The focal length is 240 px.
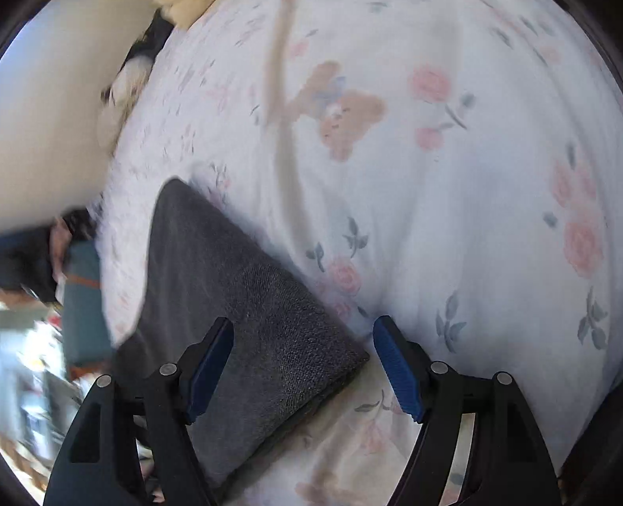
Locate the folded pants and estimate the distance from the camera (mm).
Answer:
(249, 311), 148 mm

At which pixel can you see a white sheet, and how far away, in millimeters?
(450, 193), 98 millimeters

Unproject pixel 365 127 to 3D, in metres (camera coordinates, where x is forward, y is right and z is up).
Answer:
(0.128, 0.032, 0.074)

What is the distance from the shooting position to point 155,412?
47 mm

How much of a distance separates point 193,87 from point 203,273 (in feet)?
1.065

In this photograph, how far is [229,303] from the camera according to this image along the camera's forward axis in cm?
16.1

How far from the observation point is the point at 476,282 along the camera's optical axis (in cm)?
9.0

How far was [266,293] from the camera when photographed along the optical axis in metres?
0.143

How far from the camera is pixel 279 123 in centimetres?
16.8

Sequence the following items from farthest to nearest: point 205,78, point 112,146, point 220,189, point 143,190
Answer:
point 112,146 > point 143,190 > point 205,78 > point 220,189

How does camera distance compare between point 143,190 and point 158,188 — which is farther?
point 143,190

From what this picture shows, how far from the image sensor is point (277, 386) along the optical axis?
12.2 centimetres

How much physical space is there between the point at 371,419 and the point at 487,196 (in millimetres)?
129

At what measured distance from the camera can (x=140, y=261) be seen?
390mm

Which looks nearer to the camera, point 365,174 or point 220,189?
point 365,174

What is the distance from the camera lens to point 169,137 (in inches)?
12.91

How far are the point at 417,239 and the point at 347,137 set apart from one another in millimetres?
75

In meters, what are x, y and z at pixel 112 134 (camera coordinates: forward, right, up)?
(0.812, -1.008, 0.619)

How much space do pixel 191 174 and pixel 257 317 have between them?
8.33 inches
